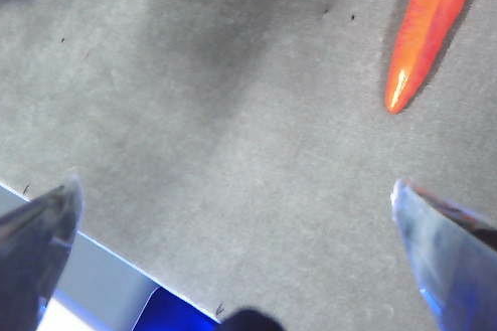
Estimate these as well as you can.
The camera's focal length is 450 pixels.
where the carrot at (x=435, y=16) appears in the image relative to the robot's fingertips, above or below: above
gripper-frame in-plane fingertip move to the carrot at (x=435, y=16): 0.14 m to the right; 0.01 m up
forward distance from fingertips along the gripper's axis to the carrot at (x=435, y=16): 0.21 m
